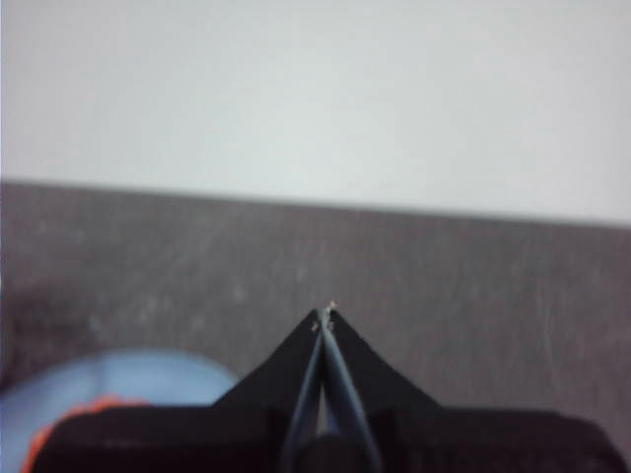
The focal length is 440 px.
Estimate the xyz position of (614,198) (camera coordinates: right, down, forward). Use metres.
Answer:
(0.482, -0.061, 0.739)

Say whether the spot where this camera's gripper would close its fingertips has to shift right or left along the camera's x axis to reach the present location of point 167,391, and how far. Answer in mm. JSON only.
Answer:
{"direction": "left", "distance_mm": 125}

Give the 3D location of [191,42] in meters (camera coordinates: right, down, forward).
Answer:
(-0.214, -0.314, 0.728)

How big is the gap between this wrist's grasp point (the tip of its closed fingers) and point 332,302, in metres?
0.37

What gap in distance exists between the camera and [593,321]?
0.48 meters

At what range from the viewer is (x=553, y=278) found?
56.5 cm

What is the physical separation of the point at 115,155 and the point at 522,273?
715 millimetres

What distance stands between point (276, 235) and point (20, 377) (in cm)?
36.6

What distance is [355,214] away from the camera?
760 millimetres

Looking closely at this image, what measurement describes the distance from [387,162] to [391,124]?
64mm

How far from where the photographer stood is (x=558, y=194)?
74.8 centimetres

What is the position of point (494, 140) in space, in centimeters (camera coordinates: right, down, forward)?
(27.8, -15.4, 72.5)

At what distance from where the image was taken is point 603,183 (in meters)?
0.73

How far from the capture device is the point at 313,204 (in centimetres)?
79.7

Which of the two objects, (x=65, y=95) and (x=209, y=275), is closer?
(x=209, y=275)

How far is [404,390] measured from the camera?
0.08 metres

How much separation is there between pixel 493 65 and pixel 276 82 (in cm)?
34.1

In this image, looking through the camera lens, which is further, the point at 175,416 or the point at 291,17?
the point at 291,17

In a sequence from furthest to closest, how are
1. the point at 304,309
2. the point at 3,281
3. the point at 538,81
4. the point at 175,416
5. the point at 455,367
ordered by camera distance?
the point at 538,81
the point at 3,281
the point at 304,309
the point at 455,367
the point at 175,416

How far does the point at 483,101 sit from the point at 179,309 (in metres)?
0.55

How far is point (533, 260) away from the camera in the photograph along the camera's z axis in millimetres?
609

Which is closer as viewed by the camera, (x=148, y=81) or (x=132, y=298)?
(x=132, y=298)

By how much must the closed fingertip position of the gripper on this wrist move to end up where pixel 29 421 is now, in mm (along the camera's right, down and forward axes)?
(-213, 109, 187)

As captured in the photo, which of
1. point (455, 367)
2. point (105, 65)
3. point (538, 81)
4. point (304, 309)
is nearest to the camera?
point (455, 367)

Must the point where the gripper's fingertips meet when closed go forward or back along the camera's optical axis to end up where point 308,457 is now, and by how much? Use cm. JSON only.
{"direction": "back", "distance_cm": 5.2}

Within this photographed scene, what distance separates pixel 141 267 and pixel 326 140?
373 mm

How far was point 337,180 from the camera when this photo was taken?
2.601ft
